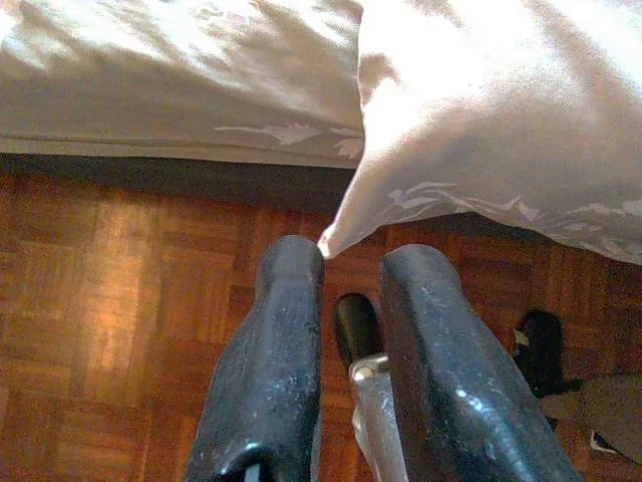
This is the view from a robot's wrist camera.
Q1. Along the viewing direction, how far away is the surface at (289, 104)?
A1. 0.297 metres.

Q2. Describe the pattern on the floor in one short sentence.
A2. The floor has a parquet pattern of small wooden strips set in squares.

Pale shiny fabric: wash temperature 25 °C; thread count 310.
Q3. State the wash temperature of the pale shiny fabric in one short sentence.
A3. The wash temperature of the pale shiny fabric is 25 °C.

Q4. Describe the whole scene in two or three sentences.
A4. Two dark gripper fingers reach up from the bottom of the view towards pale, shiny fabric with a leafy design. Below the fabric is a reddish-brown wooden floor. Dark shoe-like shapes can be seen near the gripper and at the right.

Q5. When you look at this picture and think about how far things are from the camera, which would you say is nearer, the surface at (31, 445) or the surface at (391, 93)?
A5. The surface at (391, 93).

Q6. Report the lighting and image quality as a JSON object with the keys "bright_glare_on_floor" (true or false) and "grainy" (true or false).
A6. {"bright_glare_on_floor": true, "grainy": true}

